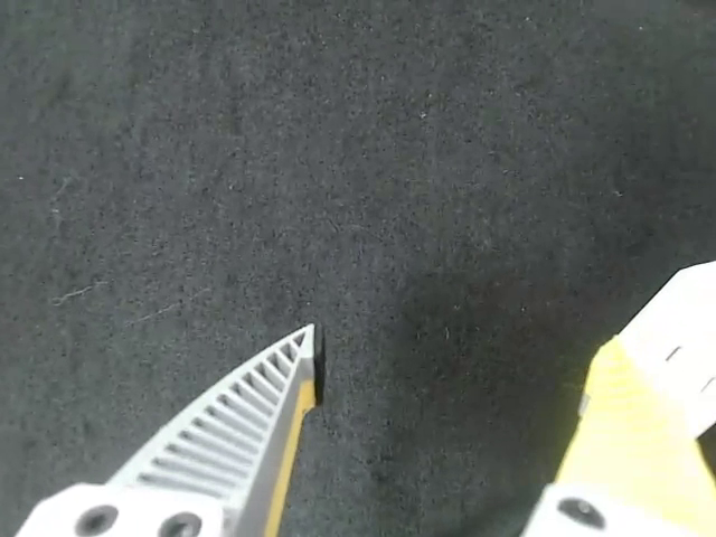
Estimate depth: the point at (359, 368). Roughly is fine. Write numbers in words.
sixteen centimetres
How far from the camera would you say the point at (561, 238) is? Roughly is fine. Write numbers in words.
sixteen centimetres
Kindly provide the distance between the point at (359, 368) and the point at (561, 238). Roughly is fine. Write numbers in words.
eight centimetres
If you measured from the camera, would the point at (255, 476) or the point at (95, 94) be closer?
the point at (255, 476)
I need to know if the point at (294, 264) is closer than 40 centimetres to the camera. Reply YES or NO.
YES
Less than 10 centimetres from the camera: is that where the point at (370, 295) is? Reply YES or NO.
NO
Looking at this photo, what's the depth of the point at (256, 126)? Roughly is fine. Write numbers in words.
eighteen centimetres
